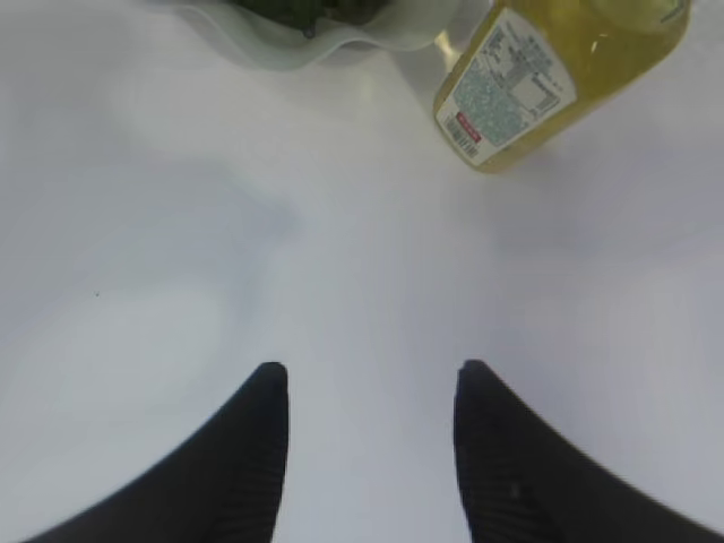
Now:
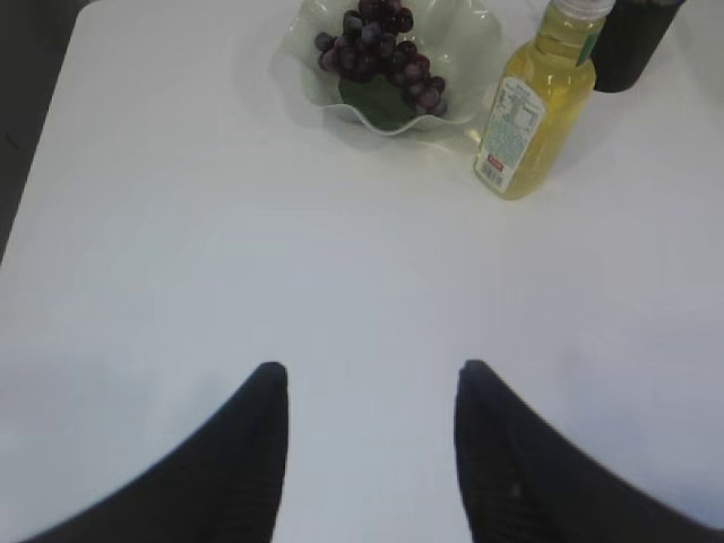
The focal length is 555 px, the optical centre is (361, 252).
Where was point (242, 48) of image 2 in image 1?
out of view
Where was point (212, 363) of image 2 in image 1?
[2, 466]
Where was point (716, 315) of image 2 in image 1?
out of view
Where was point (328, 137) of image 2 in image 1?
[188, 34]
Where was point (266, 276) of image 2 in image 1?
[83, 313]
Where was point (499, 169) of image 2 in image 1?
[474, 138]
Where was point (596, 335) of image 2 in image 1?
[579, 404]
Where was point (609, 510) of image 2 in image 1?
on the gripper
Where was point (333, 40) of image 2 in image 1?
out of view
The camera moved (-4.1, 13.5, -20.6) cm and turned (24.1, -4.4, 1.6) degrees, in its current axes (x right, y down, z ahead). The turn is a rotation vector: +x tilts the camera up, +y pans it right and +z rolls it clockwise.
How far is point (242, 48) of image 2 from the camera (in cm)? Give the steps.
Same point in image 1: out of view, so can't triangulate
Depth by eye ≈ 61.1 cm
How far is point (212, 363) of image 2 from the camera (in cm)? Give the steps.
Same point in image 1: (2, 466)
Lens distortion: small
With the camera's turn undone = (2, 466) rotated by (-24.1, 4.4, -1.6) degrees = (-29, 800)
Disparity in y = 800 - 363 = 437 px
Pixels from centre = 800 - 252 = 548 px
Depth = (focal length · move down - pixels from centre · move ahead) / disparity = (555 · 13.5 - 548 · (-20.6)) / 437 = (7492.5 - (-11288.8)) / 437 = 18781.3 / 437 = 43.0 cm
